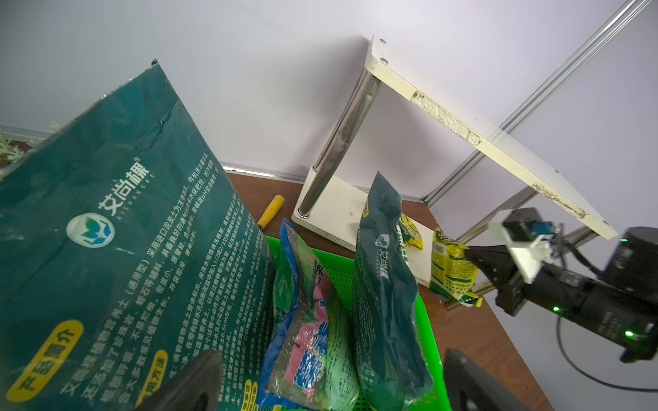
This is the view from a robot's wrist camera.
In order to align with the bag located at (138, 269), should the arm translate left or right? Answer in a sentence.
To center on the bag located at (138, 269), the arm must translate left.
Does the yellow handle lie closer than 40 in to the tips of the claw? Reply YES or NO.
YES
How far forward of the tool tip is the bag located at (138, 269), along the tool axis? Roughly is fine. Answer in a sentence.
In the gripper's forward direction, the gap from the tips to the bag located at (138, 269) measures 2 in.
